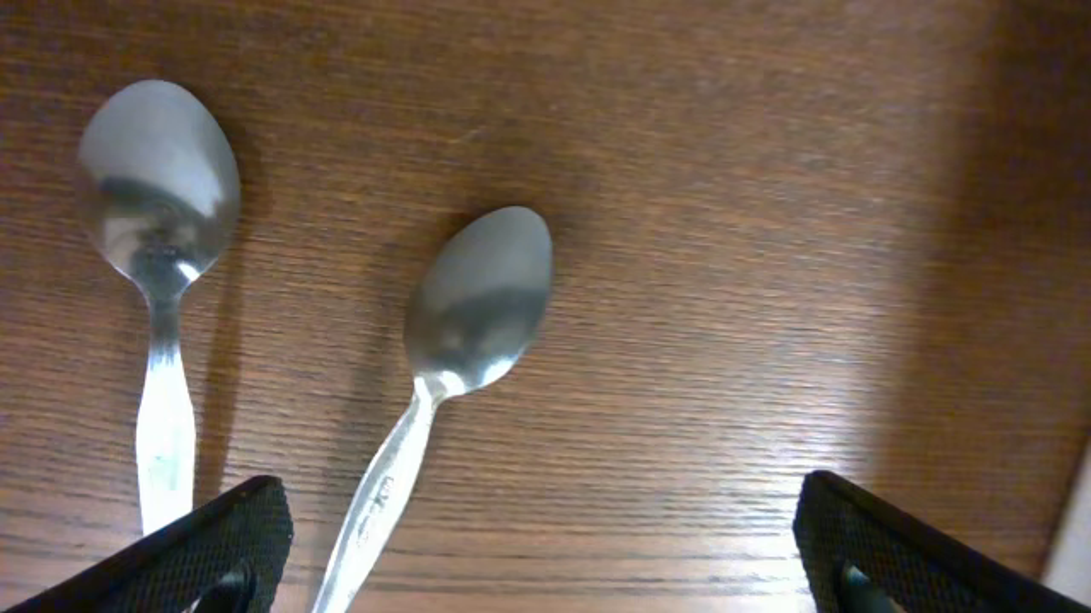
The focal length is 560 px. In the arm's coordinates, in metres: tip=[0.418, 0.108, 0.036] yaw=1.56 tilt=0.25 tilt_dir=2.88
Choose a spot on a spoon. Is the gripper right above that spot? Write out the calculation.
Spoon: pixel (157, 160)
Spot straight below the gripper: (531, 404)
Error right in the picture ≈ -0.075 m
Error up in the picture ≈ 0.057 m
Picture right, in the arm's axes = (cos(yaw), sin(yaw)) = (cos(1.56), sin(1.56)) = (0.011, 1.000)
Picture up, in the arm's axes = (-sin(yaw), cos(yaw)) = (-1.000, 0.011)
Move = error right × picture right + error up × picture up = -0.075 × (0.011, 1.000) + 0.057 × (-1.000, 0.011) = (-0.058, -0.074) m
New position = tip + move = (0.418, 0.108) + (-0.058, -0.074) = (0.360, 0.034) m
Distance to move = √((-0.058)² + (-0.074)²) = 0.094 m
Lined up (within 0.02 m)? 0.094 ≥ 0.02, so no
